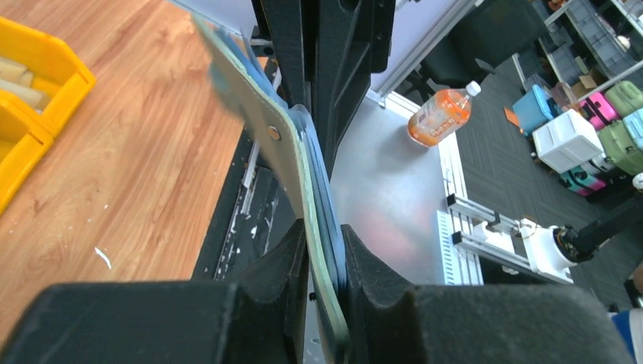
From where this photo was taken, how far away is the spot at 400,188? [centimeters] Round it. Approximately 78 centimeters.
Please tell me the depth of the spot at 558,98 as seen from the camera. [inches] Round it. It's roughly 152 inches from the lens.
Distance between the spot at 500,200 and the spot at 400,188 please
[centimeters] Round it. Estimated: 233 centimeters.
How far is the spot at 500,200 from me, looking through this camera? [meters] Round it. Somewhere near 2.72 meters.
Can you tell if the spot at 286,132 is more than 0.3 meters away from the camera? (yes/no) No.
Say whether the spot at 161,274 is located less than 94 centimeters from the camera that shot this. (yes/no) Yes.
